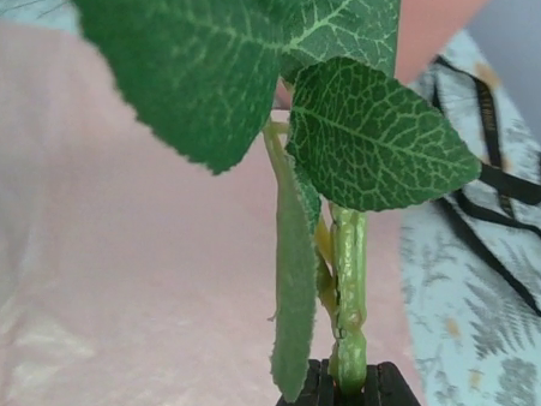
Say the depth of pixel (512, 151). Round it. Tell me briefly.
23 inches or so.
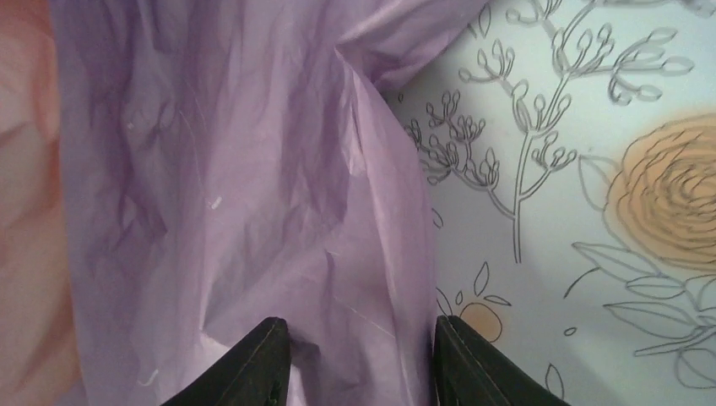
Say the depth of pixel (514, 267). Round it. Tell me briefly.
4 inches or so.
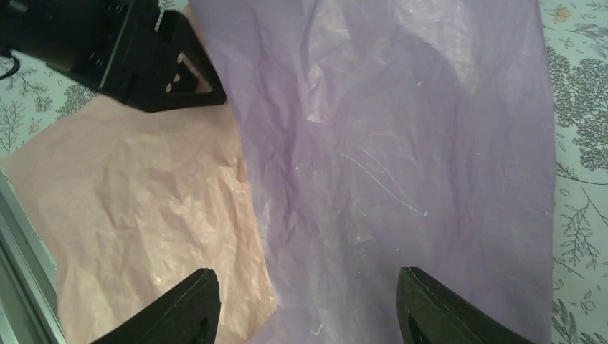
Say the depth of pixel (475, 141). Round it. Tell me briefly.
10 inches or so.
